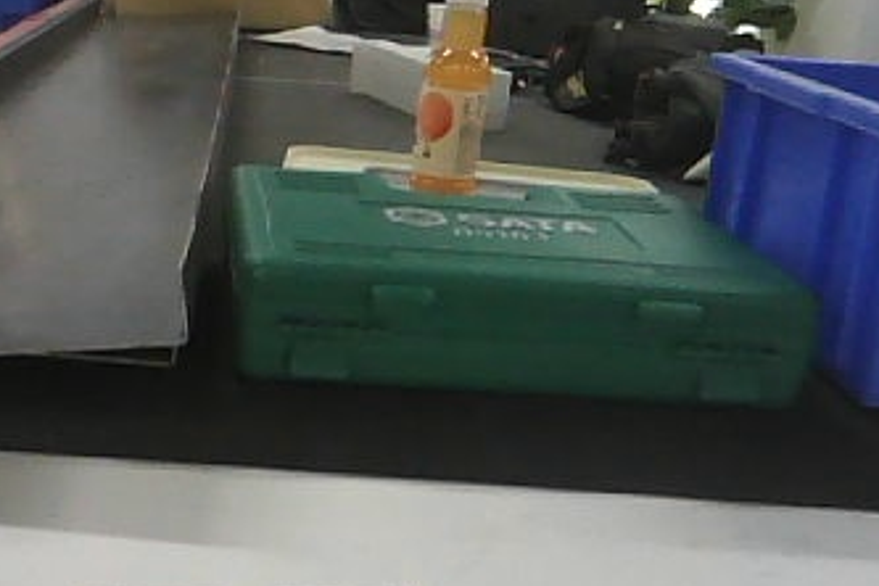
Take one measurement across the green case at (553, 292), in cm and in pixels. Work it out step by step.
Real size ~ 33.9 cm
Endpoints: (234, 269), (816, 311)
Size in pixels = sqrt((816 - 234)**2 + (311 - 269)**2) = 584 px
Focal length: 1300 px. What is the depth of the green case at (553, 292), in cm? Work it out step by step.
Depth = focal length * real size / size in pixels = 1300 * 33.9 / 584 = 75.5 cm
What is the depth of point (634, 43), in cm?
191.0
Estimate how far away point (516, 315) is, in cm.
75.1
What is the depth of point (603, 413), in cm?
76.9
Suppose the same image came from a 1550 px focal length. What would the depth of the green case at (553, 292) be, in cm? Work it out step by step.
Depth = focal length * real size / size in pixels = 1550 * 33.9 / 584 = 90.0 cm
